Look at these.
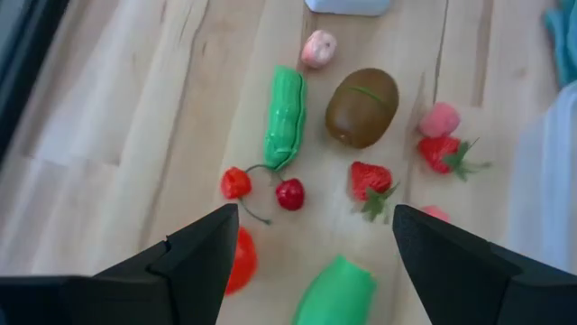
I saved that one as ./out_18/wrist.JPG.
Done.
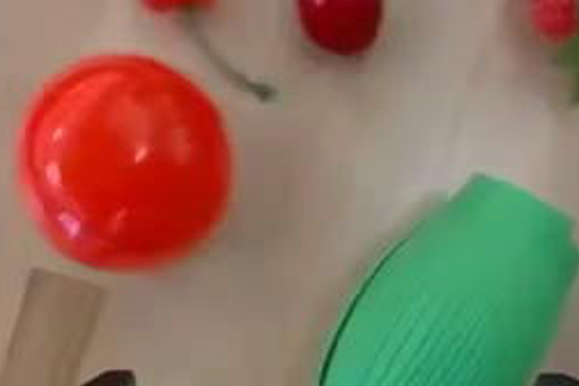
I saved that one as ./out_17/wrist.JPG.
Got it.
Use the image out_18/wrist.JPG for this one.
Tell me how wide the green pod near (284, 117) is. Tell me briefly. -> Just about 3.0 centimetres.
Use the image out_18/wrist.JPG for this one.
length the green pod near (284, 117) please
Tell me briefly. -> Roughly 8.5 centimetres.
